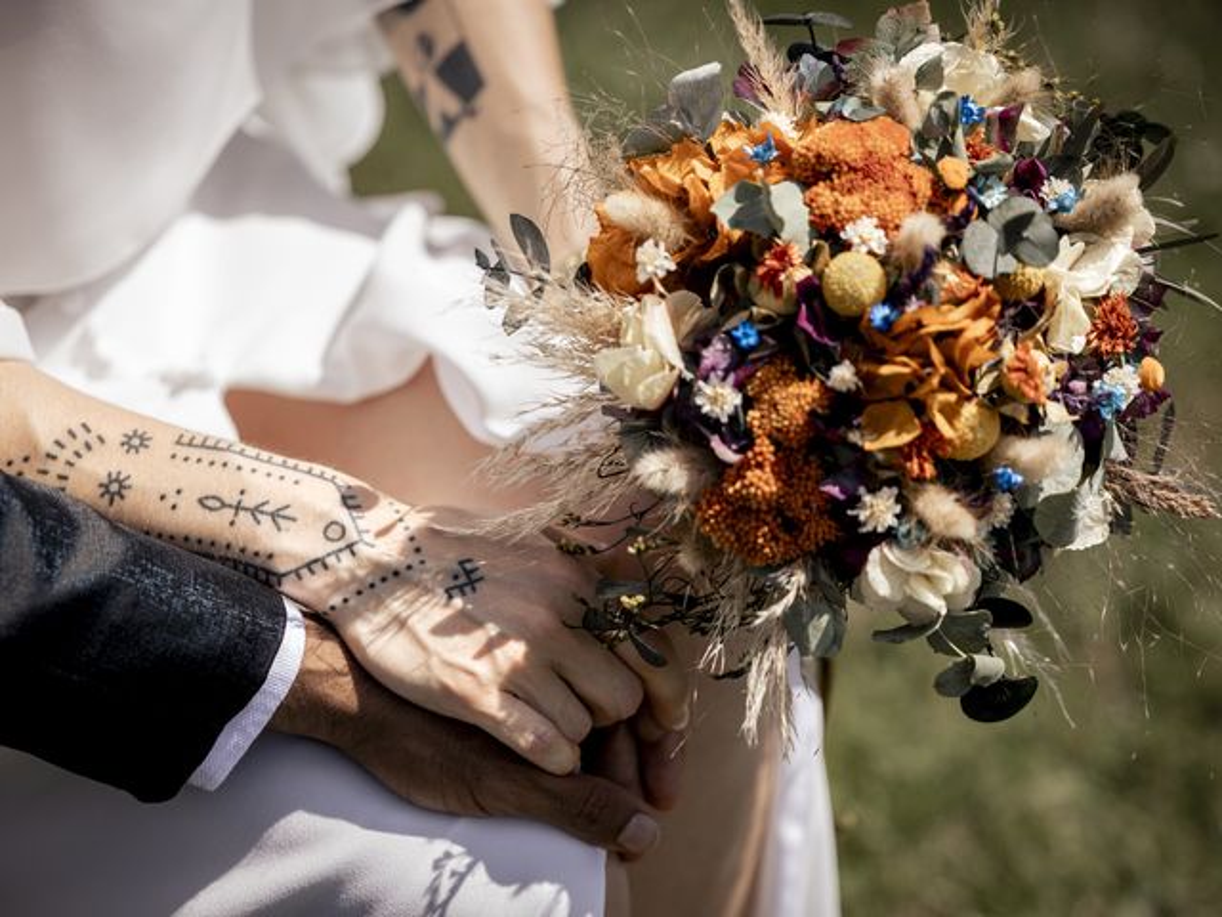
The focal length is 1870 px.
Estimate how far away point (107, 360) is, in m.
0.945
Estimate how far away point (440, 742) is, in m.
0.800
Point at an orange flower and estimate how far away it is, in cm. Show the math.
Position in the image: (772, 476)
Endpoints: (757, 564), (791, 363)
Apparent size = √((791 − 757)² + (564 − 363)²) = 204 px
Actual size ≈ 7.8 cm
Depth = focal length × actual size / apparent size = 1870 × 7.8 / 204 = 71.5 cm
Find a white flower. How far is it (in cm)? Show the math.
Position in the image: (917, 581)
Endpoints: (858, 577), (978, 587)
Apparent size = √((978 − 858)² + (587 − 577)²) = 120 px
Actual size ≈ 4.6 cm
Depth = focal length × actual size / apparent size = 1870 × 4.6 / 120 = 71.7 cm
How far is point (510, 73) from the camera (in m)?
1.064
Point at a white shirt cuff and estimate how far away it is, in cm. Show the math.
Position in the image: (254, 707)
Endpoints: (207, 789), (304, 621)
Apparent size = √((304 − 207)² + (789 − 621)²) = 194 px
Actual size ≈ 8.1 cm
Depth = focal length × actual size / apparent size = 1870 × 8.1 / 194 = 78.1 cm
